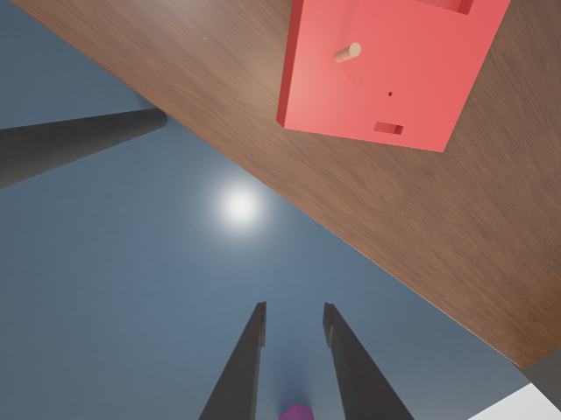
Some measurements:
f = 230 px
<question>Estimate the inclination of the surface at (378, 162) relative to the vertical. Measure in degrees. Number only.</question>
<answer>90</answer>
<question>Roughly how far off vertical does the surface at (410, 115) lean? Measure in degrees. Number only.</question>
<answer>90</answer>
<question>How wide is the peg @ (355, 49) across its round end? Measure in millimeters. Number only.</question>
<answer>10</answer>
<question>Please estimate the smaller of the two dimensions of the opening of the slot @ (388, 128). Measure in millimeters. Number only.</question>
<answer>10</answer>
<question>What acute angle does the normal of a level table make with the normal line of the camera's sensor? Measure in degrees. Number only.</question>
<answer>27</answer>
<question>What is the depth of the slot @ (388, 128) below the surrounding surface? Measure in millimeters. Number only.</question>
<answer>14</answer>
